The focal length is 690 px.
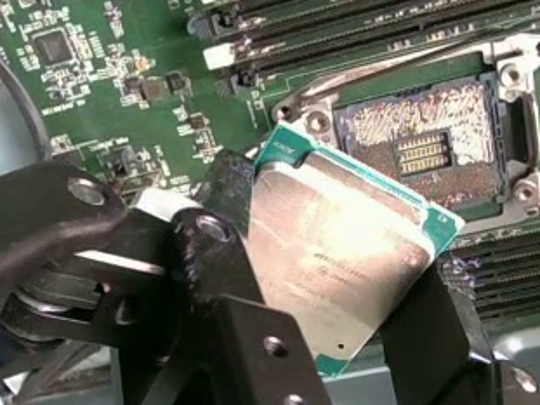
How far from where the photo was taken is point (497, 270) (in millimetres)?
281

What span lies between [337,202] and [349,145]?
0.12m

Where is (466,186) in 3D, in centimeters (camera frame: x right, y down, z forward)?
(7.6, -0.6, 26.6)

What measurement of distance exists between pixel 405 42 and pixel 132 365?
169 mm

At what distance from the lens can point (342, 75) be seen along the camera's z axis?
0.823ft

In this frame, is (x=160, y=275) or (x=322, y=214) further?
(x=322, y=214)

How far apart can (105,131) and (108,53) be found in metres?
0.03

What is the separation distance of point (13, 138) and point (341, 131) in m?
0.13

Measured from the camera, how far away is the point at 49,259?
9.8 centimetres

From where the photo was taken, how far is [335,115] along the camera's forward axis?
0.26 m

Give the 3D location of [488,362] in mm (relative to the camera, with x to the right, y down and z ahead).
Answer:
(40, 29, 122)

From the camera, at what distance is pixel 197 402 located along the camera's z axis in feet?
0.30

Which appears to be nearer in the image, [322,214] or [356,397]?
[322,214]

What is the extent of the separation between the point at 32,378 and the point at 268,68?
191 mm

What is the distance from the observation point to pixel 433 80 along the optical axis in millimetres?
250

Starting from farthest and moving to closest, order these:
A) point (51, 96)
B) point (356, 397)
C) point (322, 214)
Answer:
point (356, 397), point (51, 96), point (322, 214)

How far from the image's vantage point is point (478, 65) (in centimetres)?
24.7

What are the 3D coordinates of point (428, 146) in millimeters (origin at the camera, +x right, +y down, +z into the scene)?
(60, -21, 261)

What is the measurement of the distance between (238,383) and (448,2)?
19.3cm

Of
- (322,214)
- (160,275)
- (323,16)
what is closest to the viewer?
(160,275)

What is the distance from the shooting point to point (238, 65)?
0.823ft

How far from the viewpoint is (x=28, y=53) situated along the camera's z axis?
0.847 ft
